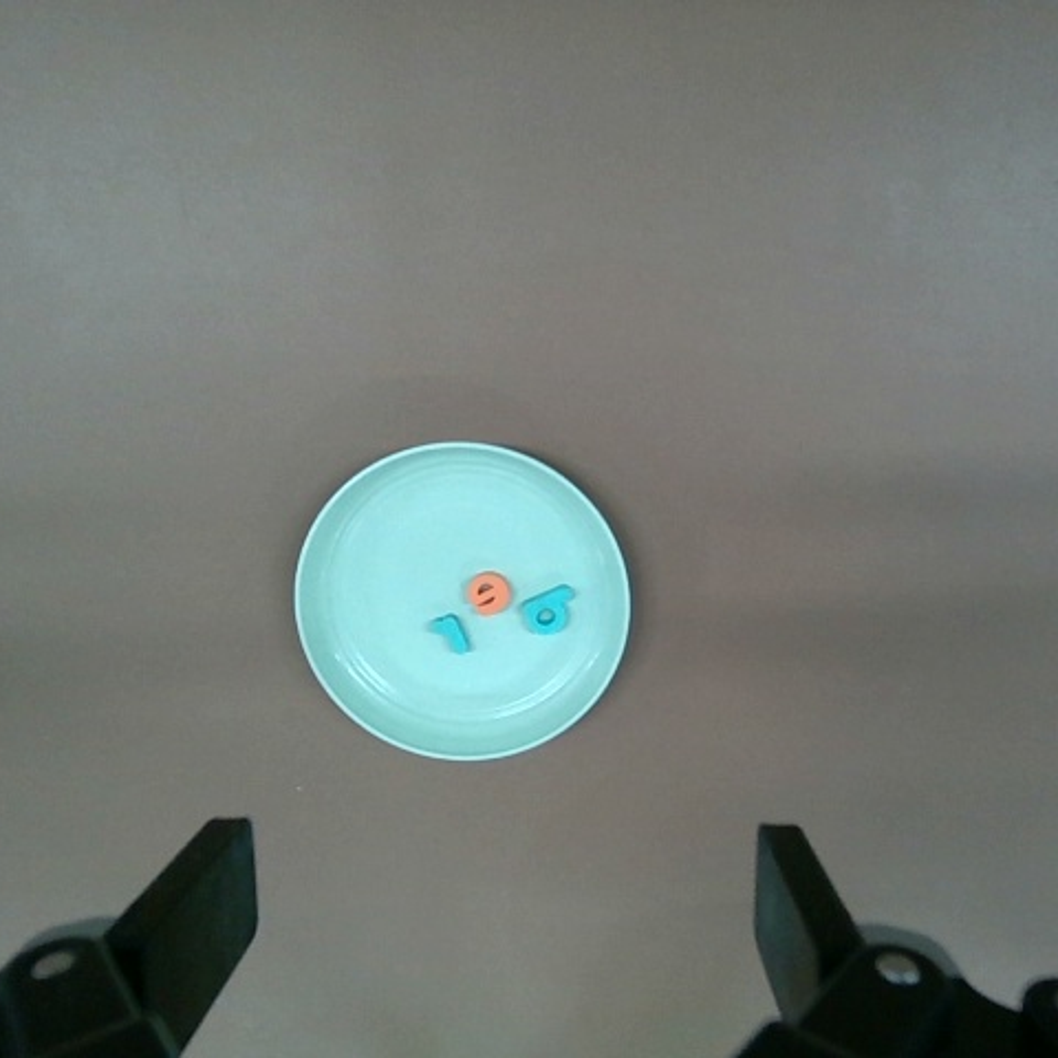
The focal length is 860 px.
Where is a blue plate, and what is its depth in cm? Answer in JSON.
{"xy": [455, 673], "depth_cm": 53.9}
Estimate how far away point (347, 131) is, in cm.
46.7
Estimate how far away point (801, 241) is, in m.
0.48
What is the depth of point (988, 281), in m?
0.49
